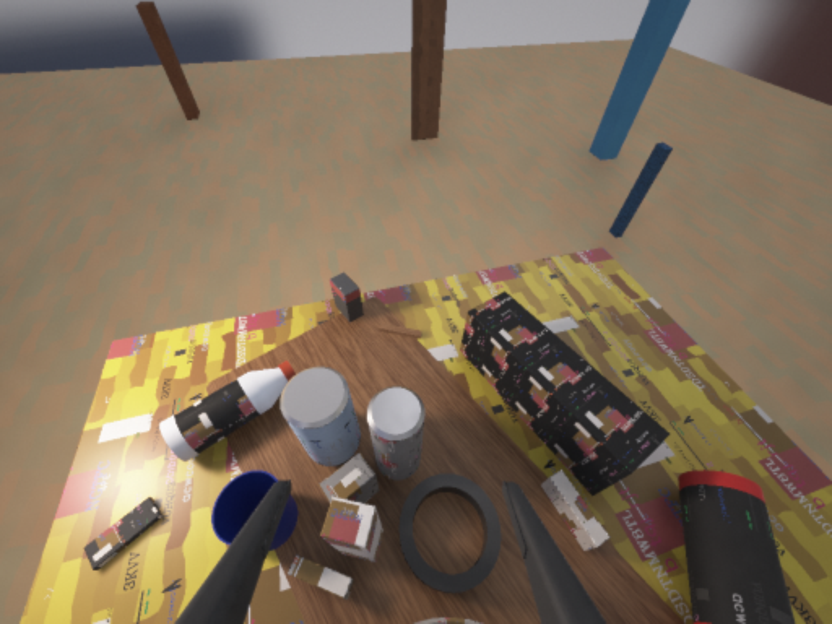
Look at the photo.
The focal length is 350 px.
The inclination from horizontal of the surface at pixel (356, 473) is 1°.
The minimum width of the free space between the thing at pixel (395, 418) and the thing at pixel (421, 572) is 15 mm.
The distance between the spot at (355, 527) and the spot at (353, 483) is 75 mm.
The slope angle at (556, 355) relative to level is 0°.
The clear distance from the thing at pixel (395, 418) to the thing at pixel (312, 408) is 24 mm.
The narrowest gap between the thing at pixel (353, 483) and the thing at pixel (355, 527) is 7 mm.
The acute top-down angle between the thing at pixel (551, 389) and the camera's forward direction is 36°.
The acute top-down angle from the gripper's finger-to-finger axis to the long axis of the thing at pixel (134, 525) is 48°.
